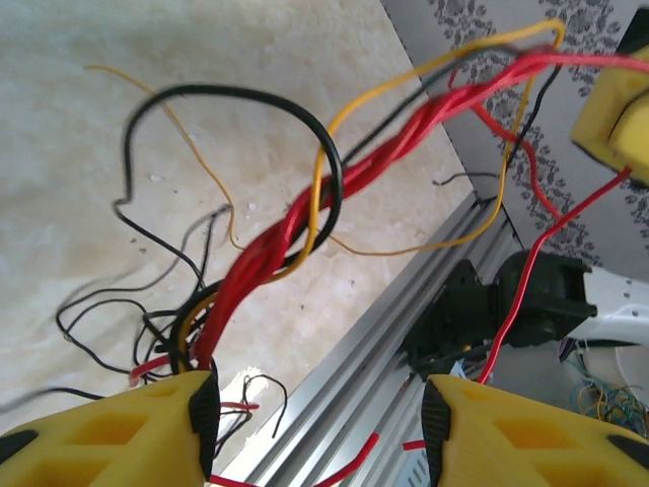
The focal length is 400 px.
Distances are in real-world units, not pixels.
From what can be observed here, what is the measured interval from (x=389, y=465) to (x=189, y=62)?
39.8cm

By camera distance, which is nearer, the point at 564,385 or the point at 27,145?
the point at 27,145

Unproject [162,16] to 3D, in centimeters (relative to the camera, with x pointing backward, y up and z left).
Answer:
(-32.7, 19.1, 12.8)

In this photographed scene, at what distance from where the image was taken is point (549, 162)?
0.638 meters

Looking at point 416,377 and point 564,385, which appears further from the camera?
point 564,385

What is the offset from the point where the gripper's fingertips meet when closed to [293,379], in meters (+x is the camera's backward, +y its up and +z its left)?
(-0.226, -0.072, 0.020)

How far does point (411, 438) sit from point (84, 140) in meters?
0.382

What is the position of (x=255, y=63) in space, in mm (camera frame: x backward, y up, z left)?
(-387, 178, 61)

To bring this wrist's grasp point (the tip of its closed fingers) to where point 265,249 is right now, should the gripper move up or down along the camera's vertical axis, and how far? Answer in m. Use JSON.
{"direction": "up", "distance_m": 0.034}

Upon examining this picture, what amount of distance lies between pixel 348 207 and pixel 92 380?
27.9cm

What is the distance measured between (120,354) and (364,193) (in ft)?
0.978

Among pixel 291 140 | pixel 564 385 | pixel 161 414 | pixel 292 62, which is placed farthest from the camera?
pixel 564 385

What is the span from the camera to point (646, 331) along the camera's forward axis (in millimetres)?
369

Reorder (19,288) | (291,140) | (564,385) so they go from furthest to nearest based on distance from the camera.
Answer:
(564,385) → (291,140) → (19,288)

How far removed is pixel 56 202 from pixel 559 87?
65.8cm

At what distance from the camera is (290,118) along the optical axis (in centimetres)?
40.0

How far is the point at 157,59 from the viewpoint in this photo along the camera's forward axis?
31.4cm

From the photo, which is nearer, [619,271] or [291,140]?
[291,140]

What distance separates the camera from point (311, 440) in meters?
0.318

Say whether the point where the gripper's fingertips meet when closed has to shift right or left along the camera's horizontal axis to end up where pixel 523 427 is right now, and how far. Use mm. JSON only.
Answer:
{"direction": "right", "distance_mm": 37}

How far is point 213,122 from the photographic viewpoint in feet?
1.097

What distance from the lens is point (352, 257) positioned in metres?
0.406

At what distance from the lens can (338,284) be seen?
38.3 cm

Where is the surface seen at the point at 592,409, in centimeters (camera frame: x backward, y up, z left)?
(-68.3, -28.2, -47.7)

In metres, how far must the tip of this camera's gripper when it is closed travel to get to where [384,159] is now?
0.057

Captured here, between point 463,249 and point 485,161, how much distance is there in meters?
0.210

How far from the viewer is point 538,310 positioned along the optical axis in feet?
1.229
